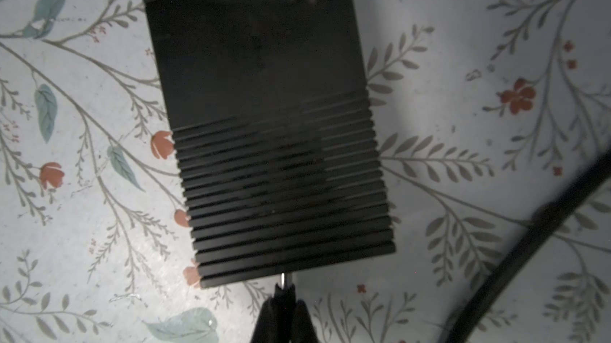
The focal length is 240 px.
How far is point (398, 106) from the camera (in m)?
0.101
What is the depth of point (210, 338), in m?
0.112
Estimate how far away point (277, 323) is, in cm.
7.9
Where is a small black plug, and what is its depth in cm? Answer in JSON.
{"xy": [283, 293], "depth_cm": 9.1}
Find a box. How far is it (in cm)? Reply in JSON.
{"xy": [270, 132], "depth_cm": 7.8}
